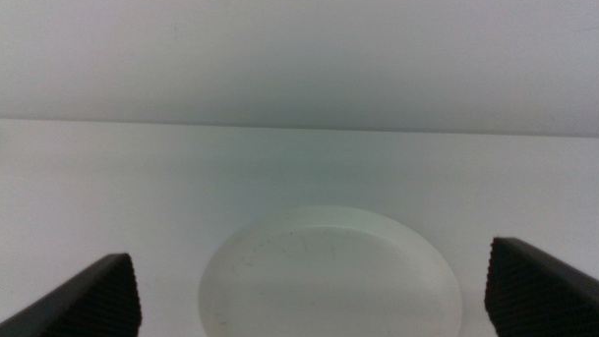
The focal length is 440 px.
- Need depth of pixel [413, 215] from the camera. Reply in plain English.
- Looks like 43.0 centimeters.
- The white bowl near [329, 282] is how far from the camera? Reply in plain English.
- Maybe 34.5 centimeters.
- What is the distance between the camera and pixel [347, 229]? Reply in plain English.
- I'd estimate 40.1 centimeters.
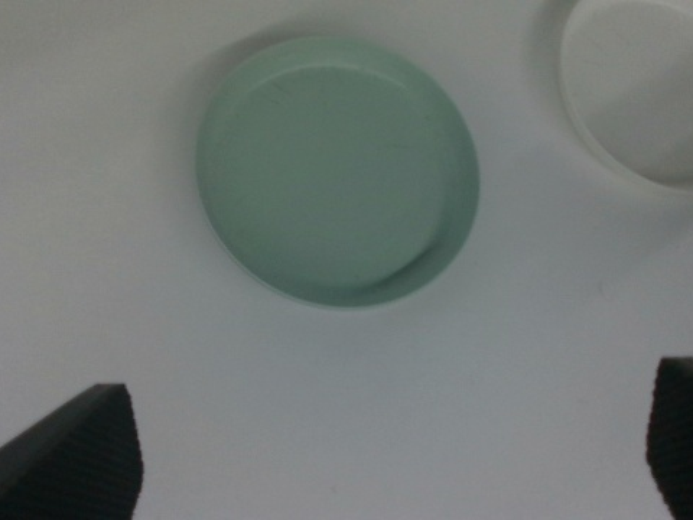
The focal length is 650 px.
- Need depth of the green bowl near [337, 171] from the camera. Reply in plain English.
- Looks like 44.4 centimeters.
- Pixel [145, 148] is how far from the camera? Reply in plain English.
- Maybe 41.3 centimeters.
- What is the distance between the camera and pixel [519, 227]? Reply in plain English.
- I'd estimate 45.5 centimeters.
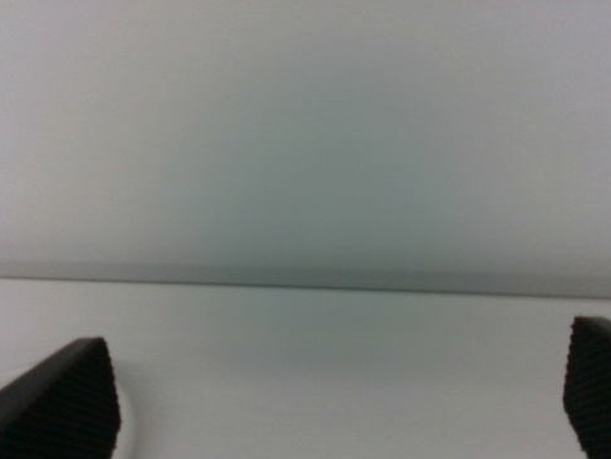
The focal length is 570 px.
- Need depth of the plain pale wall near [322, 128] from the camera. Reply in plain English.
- Looks like 60.0 centimeters.
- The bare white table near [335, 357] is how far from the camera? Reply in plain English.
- Maybe 57.2 centimeters.
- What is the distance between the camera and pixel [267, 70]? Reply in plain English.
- I'd estimate 56.7 centimeters.
